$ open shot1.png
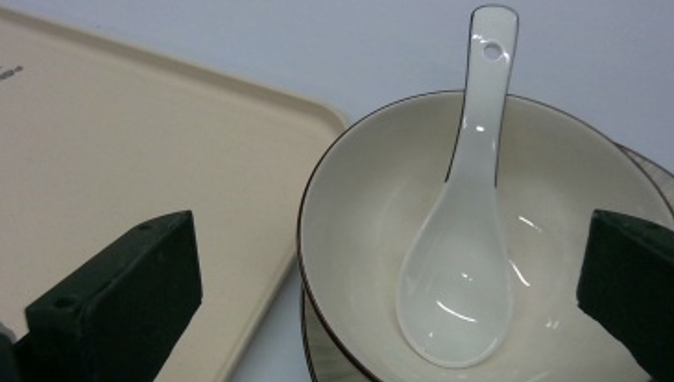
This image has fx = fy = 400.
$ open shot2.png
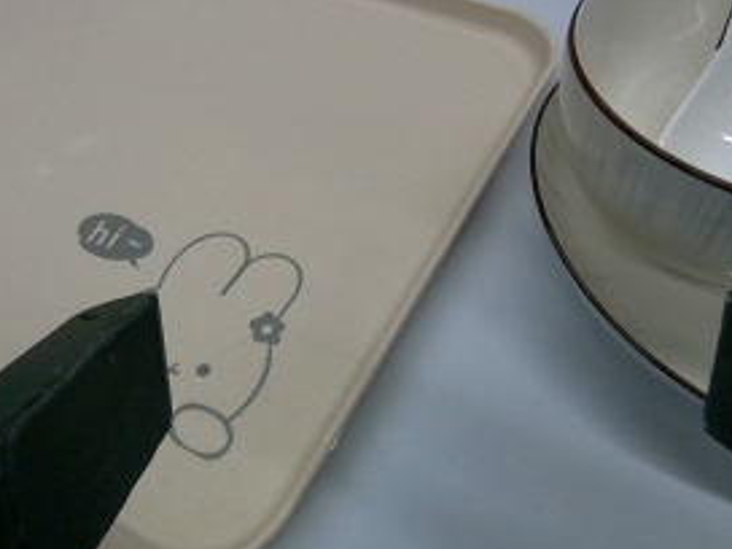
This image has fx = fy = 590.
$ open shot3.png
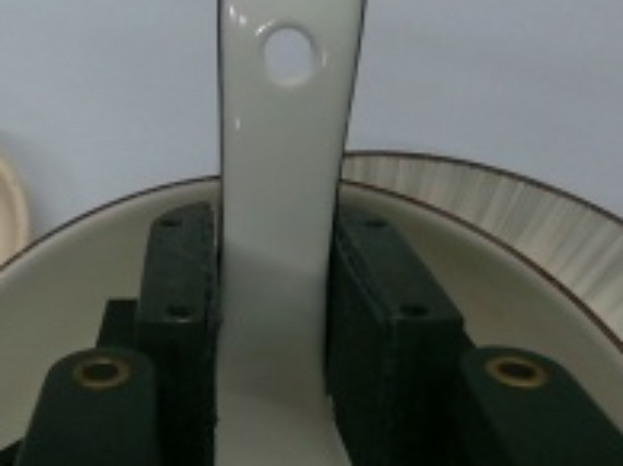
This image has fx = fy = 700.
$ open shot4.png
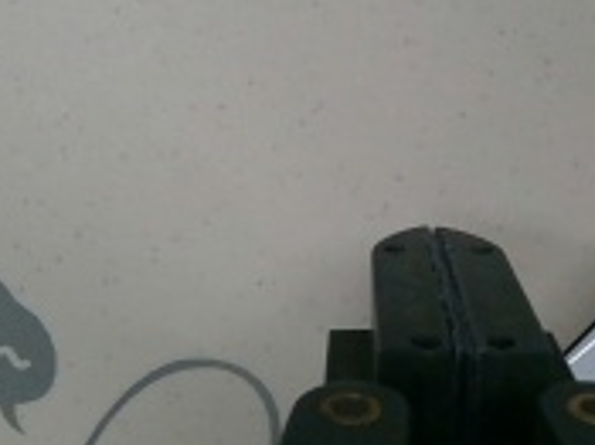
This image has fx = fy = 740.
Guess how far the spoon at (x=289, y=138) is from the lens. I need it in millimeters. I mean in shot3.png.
84mm

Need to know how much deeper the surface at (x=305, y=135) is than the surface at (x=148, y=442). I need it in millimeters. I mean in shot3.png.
26mm

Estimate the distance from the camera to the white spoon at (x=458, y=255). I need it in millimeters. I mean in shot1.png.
155mm

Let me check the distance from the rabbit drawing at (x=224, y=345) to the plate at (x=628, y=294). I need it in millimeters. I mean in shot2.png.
128mm

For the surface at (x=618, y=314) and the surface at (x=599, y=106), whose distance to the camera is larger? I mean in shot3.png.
The surface at (x=599, y=106)

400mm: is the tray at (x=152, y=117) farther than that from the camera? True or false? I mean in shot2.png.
False

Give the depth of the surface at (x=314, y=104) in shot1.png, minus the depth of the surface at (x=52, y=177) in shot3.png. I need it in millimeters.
58mm

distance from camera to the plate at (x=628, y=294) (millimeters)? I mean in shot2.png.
181mm

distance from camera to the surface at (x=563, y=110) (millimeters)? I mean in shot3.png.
209mm

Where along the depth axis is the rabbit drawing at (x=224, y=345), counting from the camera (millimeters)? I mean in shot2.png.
188mm

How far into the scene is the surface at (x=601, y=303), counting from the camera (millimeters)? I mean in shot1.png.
83mm

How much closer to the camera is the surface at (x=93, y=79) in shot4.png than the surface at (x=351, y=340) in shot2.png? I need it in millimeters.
58mm

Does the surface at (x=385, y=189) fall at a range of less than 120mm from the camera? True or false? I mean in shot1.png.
False

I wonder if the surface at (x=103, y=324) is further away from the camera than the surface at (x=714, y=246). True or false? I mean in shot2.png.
False

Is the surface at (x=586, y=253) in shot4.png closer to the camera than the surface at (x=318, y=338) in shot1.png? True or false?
True

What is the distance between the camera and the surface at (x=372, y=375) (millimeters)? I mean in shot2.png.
169mm

